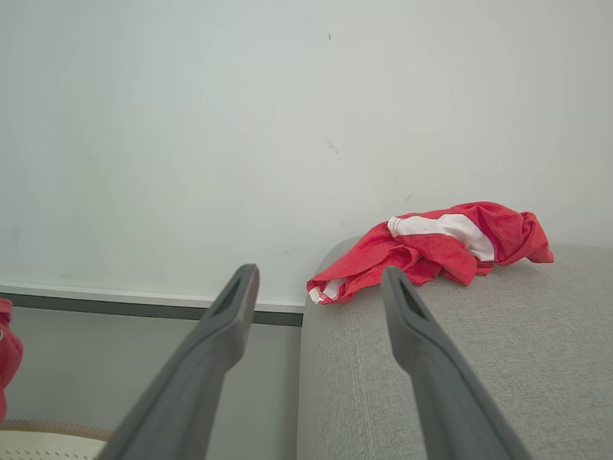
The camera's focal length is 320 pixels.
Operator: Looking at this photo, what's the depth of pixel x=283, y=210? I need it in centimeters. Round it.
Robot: about 62 cm
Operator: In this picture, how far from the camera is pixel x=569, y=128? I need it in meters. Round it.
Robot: about 0.53 m
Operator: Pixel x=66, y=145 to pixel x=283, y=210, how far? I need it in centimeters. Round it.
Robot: about 40 cm
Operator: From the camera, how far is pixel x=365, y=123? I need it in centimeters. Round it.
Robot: about 54 cm
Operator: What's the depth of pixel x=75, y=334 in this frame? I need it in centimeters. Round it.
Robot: about 67 cm
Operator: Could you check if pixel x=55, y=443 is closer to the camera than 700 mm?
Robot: yes
